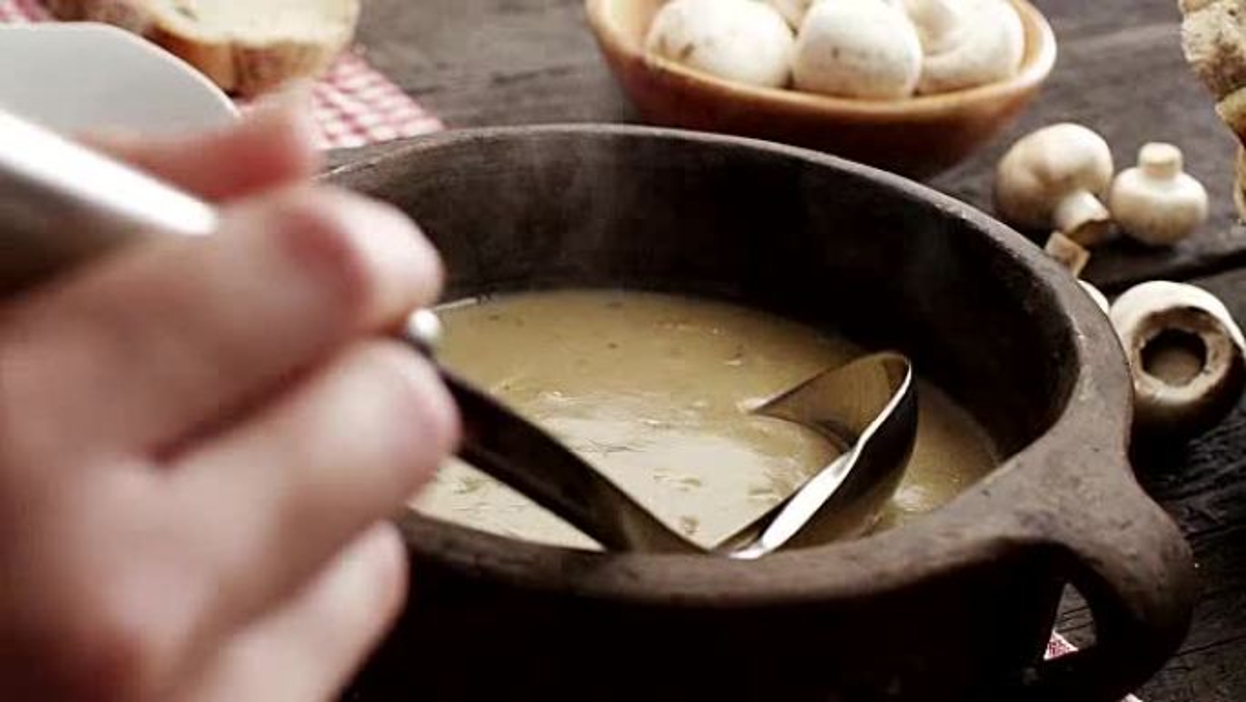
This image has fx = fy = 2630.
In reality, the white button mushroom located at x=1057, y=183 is 4.4 cm wide.
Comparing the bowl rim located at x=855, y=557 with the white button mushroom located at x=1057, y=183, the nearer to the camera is the bowl rim.
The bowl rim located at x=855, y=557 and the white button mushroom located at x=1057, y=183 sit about 46.2 cm from each other.
